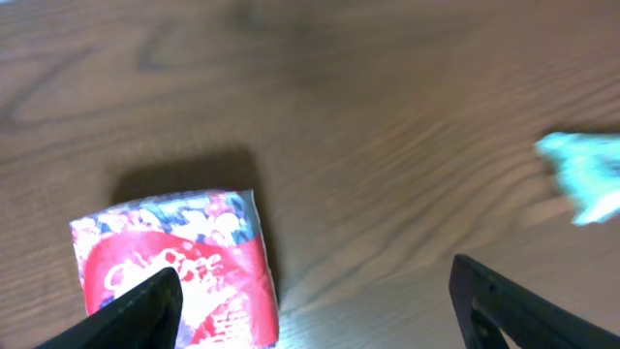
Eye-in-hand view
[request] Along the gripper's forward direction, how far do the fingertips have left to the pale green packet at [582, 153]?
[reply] 19.1 centimetres
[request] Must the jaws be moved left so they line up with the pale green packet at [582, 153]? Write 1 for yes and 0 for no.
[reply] 0
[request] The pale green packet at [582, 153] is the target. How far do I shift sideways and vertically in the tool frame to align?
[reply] right: 24.5 centimetres; down: 2.9 centimetres
